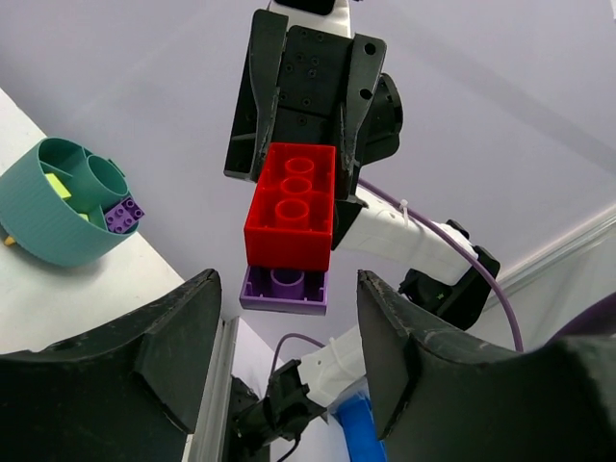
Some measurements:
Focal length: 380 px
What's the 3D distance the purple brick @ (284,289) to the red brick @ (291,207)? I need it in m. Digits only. 0.03
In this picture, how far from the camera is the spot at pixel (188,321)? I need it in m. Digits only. 0.11
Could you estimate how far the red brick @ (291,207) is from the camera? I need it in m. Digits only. 0.15
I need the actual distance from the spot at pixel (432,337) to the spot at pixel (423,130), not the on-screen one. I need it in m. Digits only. 0.69
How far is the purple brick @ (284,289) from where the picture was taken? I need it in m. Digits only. 0.14
